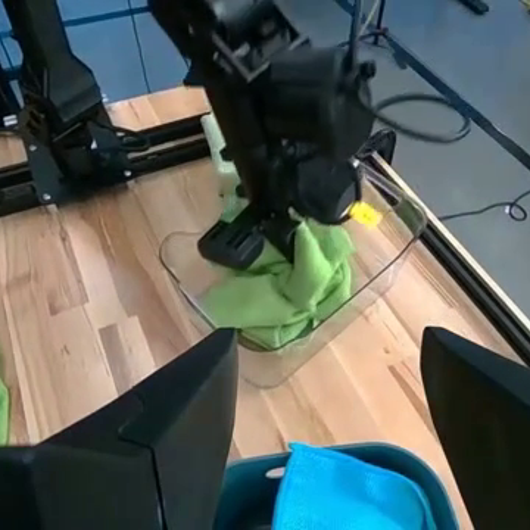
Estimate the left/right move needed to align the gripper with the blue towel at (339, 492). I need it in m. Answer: Right 0.023 metres
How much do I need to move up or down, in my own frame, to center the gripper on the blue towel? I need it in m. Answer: Down 0.215 metres
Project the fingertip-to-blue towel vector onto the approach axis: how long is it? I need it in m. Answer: 0.165 metres
